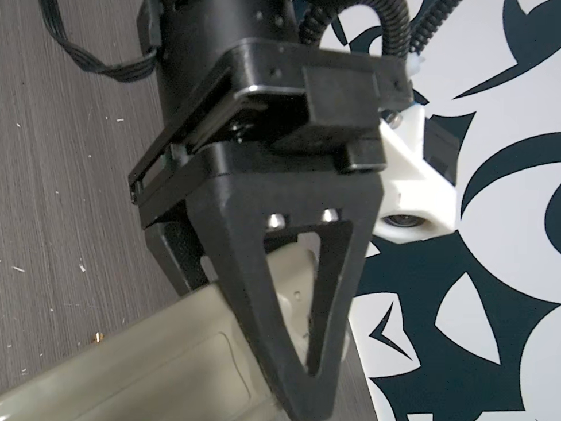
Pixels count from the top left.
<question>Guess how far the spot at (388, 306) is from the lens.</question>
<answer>67.1 centimetres</answer>
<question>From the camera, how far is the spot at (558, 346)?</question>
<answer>56.7 centimetres</answer>
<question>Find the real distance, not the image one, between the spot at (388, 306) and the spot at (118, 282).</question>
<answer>46.1 centimetres</answer>
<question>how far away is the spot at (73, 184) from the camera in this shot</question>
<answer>34.8 centimetres</answer>
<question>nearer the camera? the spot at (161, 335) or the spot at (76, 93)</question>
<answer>the spot at (161, 335)</answer>
